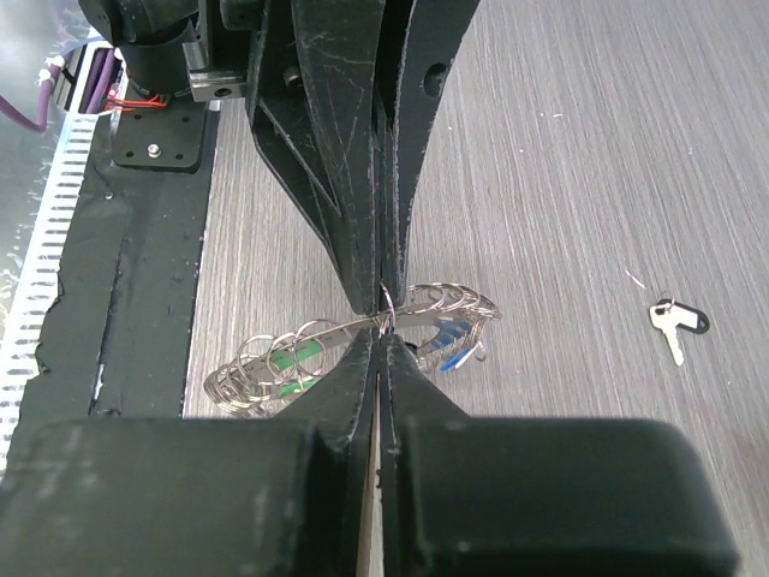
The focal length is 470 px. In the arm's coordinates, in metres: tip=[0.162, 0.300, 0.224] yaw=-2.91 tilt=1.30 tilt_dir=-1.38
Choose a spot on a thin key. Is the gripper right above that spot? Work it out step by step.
Thin key: pixel (663, 317)
Going straight down, the gripper lands at: (340, 431)
Gap right in the picture ≈ 0.272 m
Gap up in the picture ≈ 0.098 m
Picture right, in the arm's axes = (cos(yaw), sin(yaw)) = (cos(-2.91), sin(-2.91)) = (-0.973, -0.230)
Picture up, in the arm's axes = (-sin(yaw), cos(yaw)) = (0.230, -0.973)
Move = gap right · picture right + gap up · picture up = 0.272 · (-0.973, -0.230) + 0.098 · (0.230, -0.973) = (-0.242, -0.158) m
Goal = tip + move = (0.162, 0.300) + (-0.242, -0.158) = (-0.080, 0.142) m
Length of the move = √((-0.242)² + (-0.158)²) = 0.289 m
Lined up (within 0.02 m)? 0.289 ≥ 0.02, so no
